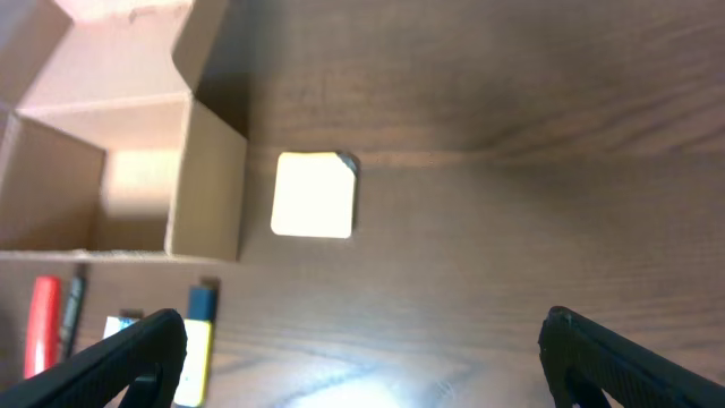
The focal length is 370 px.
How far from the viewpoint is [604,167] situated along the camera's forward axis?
319 millimetres

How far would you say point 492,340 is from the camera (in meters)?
0.309

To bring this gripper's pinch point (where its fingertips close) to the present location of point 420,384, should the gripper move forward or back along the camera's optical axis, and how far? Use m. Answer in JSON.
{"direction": "forward", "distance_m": 0.218}

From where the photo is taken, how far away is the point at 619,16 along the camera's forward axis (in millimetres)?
343

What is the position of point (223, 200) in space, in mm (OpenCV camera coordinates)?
(-129, -2, 349)

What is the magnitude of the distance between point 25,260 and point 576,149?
60.5cm

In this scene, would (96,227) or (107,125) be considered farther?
(96,227)

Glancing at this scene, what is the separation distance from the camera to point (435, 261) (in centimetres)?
33.2

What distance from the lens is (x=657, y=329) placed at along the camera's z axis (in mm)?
286

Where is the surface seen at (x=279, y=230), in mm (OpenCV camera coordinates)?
(-80, 28, 367)

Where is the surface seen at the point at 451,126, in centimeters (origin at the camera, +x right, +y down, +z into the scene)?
(8.9, -7.3, 35.5)

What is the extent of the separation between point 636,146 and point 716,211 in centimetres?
7.6

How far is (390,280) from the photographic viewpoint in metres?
0.337

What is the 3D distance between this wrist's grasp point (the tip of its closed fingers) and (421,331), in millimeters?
247

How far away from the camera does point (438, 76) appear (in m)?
0.369

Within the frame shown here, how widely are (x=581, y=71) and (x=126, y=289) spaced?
1.669 feet

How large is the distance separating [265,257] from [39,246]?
22.3 cm

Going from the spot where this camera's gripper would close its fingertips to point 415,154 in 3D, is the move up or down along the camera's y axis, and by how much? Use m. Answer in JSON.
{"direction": "up", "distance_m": 0.081}

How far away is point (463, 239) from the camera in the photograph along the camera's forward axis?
33.1 centimetres

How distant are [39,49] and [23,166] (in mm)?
124

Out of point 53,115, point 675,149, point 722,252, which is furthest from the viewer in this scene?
point 53,115

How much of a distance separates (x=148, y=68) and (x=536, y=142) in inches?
14.20

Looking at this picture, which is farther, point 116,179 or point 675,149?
point 116,179

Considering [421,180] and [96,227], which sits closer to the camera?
[421,180]

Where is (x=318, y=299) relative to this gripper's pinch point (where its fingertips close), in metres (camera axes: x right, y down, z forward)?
(-0.038, 0.057, 0.252)

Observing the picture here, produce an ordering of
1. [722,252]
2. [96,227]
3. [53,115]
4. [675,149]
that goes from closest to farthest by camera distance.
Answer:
[722,252]
[675,149]
[53,115]
[96,227]

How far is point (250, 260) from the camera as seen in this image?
37.0 centimetres
